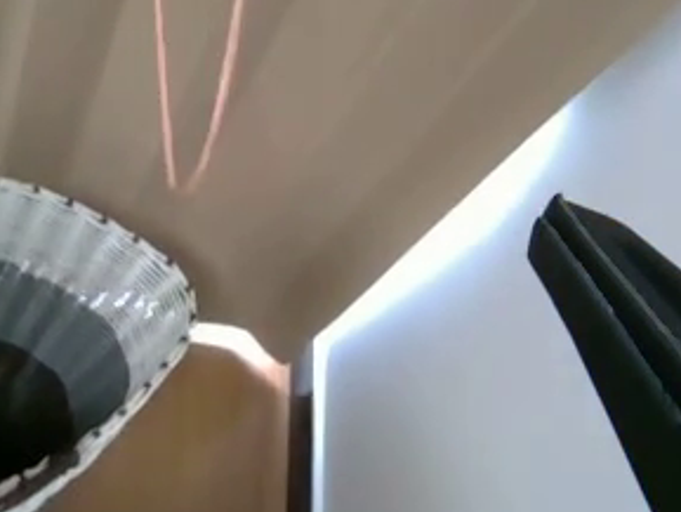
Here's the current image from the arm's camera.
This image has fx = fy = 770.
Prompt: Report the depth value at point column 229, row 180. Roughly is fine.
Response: ~42 in

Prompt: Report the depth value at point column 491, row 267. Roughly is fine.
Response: ~38 in

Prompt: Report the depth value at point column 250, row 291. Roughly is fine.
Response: ~49 in

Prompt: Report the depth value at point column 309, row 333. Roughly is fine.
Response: ~51 in

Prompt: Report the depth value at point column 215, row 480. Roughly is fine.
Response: ~46 in

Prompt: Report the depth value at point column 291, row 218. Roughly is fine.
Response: ~44 in

